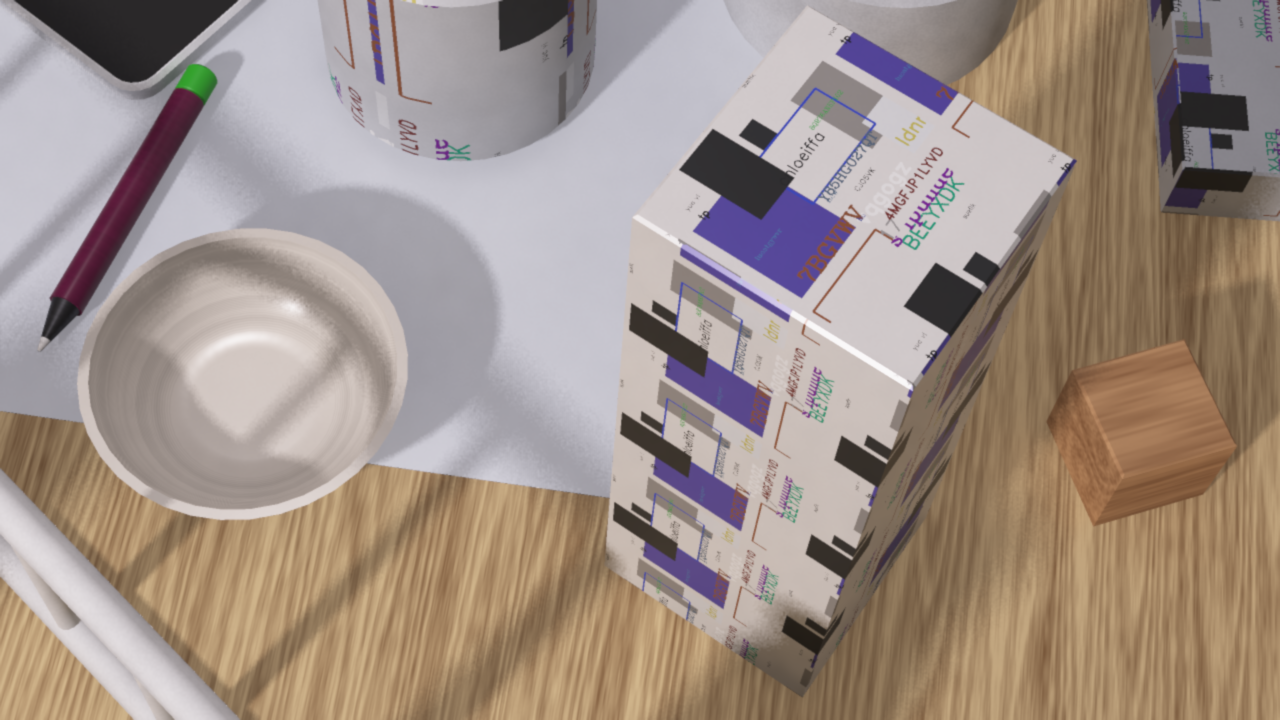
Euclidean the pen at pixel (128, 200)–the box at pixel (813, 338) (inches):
11
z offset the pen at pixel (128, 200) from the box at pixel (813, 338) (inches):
8
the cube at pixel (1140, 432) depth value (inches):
23
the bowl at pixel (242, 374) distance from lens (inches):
24
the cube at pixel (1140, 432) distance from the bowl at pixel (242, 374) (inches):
10
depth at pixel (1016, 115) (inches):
26
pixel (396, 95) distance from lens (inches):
24
